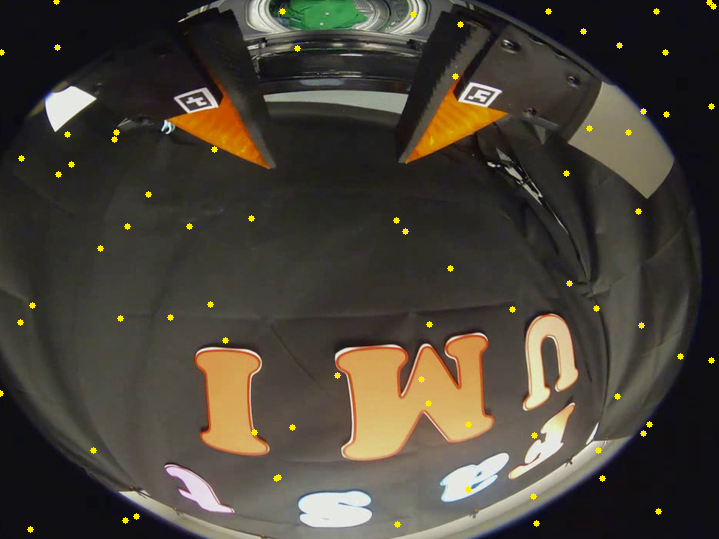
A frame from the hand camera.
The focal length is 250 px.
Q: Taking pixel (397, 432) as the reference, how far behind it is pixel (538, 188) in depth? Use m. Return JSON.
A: {"answer_m": 0.352}
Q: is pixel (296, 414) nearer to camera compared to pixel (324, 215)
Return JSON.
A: {"answer": true}
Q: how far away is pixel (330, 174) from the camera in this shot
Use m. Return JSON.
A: {"answer_m": 0.703}
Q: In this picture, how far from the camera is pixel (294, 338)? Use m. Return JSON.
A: {"answer_m": 0.496}
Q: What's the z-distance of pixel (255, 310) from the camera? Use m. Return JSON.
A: {"answer_m": 0.506}
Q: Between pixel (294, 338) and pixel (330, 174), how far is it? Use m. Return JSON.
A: {"answer_m": 0.547}
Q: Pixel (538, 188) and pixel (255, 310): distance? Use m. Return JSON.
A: {"answer_m": 1.147}
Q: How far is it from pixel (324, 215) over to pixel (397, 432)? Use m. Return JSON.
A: {"answer_m": 0.645}
